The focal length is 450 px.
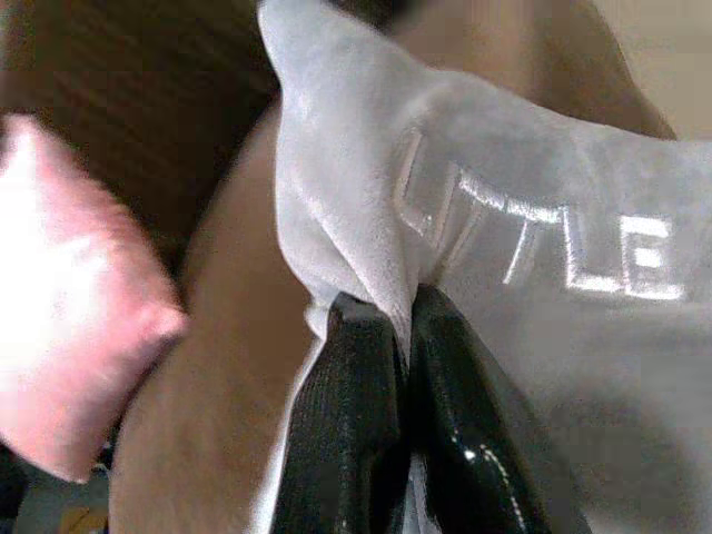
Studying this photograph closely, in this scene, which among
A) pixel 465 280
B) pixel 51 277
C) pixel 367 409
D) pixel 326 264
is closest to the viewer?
pixel 367 409

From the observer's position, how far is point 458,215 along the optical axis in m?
0.118

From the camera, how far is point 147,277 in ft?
1.478

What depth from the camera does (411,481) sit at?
0.068m

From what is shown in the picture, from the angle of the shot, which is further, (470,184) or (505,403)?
(470,184)

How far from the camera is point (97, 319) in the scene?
407 millimetres

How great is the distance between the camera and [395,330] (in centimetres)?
7.6

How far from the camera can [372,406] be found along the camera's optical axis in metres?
0.061

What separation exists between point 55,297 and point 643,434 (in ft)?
1.527

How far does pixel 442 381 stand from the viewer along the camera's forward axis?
0.211 feet

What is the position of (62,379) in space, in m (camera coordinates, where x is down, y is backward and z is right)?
(0.117, -0.447, -0.289)

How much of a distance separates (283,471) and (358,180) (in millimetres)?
57

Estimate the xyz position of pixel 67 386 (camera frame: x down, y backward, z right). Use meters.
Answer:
(0.125, -0.452, -0.287)

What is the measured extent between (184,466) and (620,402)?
30.5 cm

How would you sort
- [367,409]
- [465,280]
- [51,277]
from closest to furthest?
[367,409] < [465,280] < [51,277]

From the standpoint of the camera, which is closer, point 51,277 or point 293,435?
point 293,435

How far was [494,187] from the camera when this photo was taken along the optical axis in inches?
4.98

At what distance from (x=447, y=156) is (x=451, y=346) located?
7.0 centimetres

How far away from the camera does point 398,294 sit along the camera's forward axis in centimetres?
7.9

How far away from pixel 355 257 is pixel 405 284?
0.011 m

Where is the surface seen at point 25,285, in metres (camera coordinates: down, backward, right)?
(0.022, -0.426, -0.311)

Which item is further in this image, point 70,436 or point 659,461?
point 70,436

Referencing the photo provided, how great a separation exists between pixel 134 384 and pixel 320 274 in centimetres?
42.3
